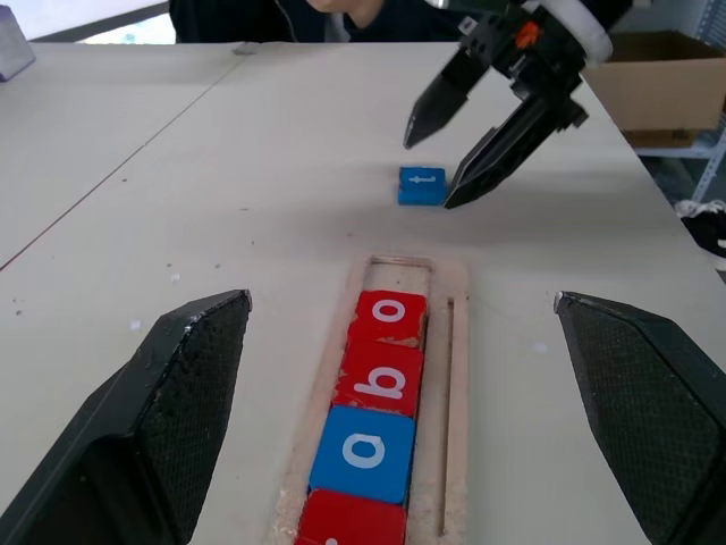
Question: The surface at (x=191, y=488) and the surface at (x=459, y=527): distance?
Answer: About 9 cm

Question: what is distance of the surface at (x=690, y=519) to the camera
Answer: About 6 cm

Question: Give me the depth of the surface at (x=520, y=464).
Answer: About 15 cm

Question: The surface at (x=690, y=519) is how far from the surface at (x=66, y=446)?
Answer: About 8 cm

